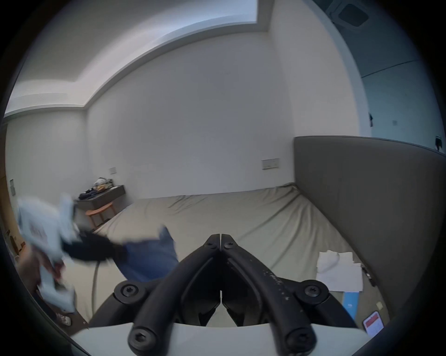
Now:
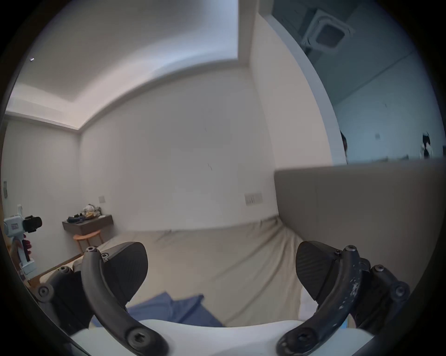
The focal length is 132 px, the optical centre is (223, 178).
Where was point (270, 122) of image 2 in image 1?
[290, 87]
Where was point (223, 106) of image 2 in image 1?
[240, 68]
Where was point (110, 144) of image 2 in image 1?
[118, 113]
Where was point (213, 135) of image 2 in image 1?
[230, 97]
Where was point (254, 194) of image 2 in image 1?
[271, 159]
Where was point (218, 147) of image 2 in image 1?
[235, 110]
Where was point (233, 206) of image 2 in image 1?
[249, 171]
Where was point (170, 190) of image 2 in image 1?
[184, 154]
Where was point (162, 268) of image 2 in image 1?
[178, 235]
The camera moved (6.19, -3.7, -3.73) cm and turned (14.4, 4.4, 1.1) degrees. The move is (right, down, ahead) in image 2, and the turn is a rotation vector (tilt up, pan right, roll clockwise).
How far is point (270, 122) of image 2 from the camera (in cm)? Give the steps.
Same point in image 1: (290, 87)
Lens distortion: too large to triangulate
Depth: about 121.2 cm
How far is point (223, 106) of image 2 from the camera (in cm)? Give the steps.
Same point in image 1: (240, 68)
Lens distortion: too large to triangulate
Depth: about 133.5 cm
